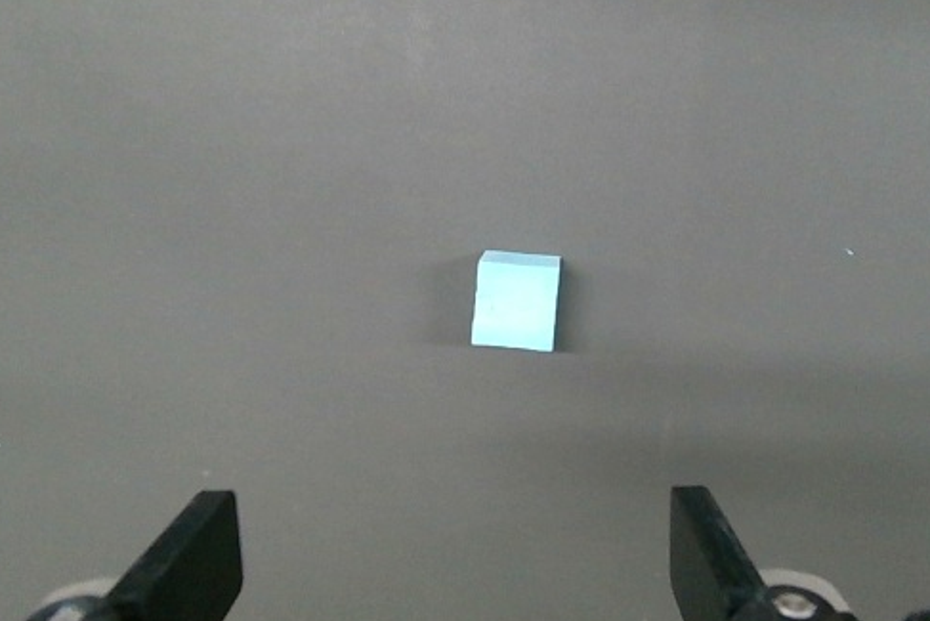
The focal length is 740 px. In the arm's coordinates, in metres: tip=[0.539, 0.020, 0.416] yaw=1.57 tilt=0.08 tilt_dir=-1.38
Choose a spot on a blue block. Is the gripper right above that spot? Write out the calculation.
Blue block: pixel (514, 302)
Where the gripper would land: (530, 293)
Error right in the picture ≈ -0.011 m
Error up in the picture ≈ -0.006 m
Picture right, in the arm's axes = (cos(yaw), sin(yaw)) = (cos(1.57), sin(1.57)) = (0.001, 1.000)
Picture up, in the arm's axes = (-sin(yaw), cos(yaw)) = (-1.000, 0.001)
Move = error right × picture right + error up × picture up = -0.011 × (0.001, 1.000) + (-0.006) × (-1.000, 0.001) = (0.006, -0.011) m
Goal = tip + move = (0.539, 0.020) + (0.006, -0.011) = (0.545, 0.009) m
Distance to move = √(0.006² + (-0.011)²) = 0.013 m
Lined up (within 0.02 m)? 0.013 < 0.02, so yes
